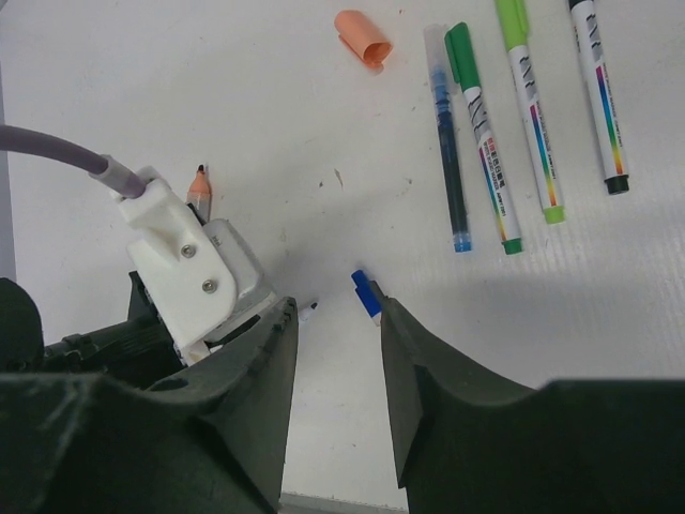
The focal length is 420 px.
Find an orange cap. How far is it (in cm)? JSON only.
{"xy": [360, 34], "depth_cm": 27.1}
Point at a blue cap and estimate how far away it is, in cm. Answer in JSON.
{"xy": [369, 302], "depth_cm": 27.5}
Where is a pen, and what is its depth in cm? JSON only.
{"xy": [457, 40], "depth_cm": 24.5}
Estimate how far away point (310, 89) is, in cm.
31.8
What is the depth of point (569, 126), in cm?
22.0
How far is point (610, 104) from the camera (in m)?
0.204
